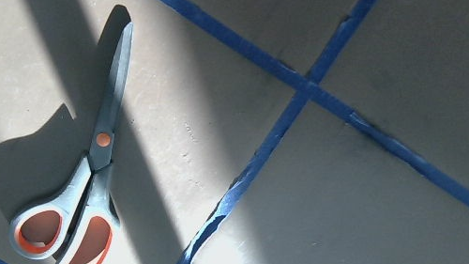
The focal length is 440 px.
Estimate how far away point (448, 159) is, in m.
0.311
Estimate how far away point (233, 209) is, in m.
0.324
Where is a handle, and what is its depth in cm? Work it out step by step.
Pixel: (38, 228)
Edges: (17, 251), (85, 189)
Size in pixels = √((85 - 17)² + (251 - 189)²) = 92 px
True size ≈ 7.0 cm
Distance from the camera = focal length · true size / size in pixels = 440 · 7.0 / 92 = 33.5 cm
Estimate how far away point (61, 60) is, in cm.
29.8
